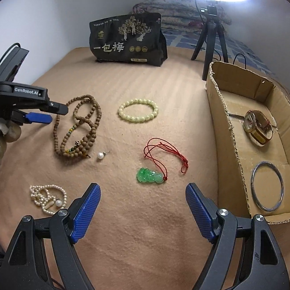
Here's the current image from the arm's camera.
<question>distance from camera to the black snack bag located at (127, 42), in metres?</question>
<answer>0.294 m</answer>
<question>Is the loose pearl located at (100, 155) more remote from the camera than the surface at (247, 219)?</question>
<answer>yes</answer>
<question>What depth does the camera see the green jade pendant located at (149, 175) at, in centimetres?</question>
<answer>15.2 cm</answer>
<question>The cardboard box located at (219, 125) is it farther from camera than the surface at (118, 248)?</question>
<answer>yes</answer>
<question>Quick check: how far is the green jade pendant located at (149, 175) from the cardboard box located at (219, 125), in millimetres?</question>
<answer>105 mm</answer>
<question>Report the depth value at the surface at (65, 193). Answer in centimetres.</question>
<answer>14.4 cm</answer>
